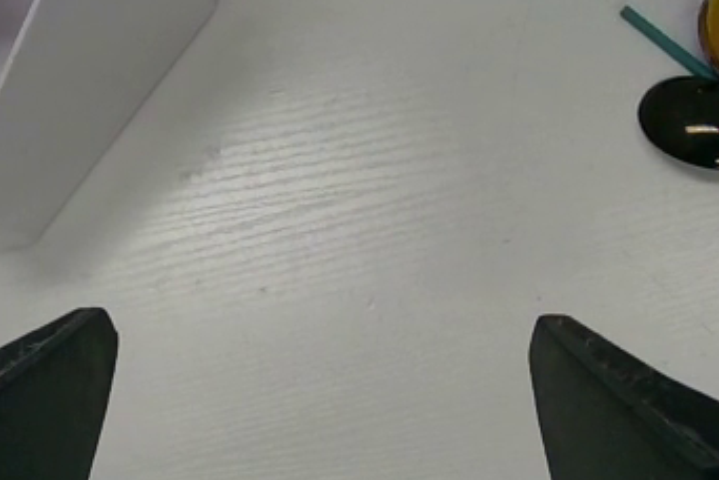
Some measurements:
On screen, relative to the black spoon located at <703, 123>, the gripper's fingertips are lower.
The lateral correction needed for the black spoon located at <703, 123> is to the right.
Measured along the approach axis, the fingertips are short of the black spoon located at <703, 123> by 6 in.
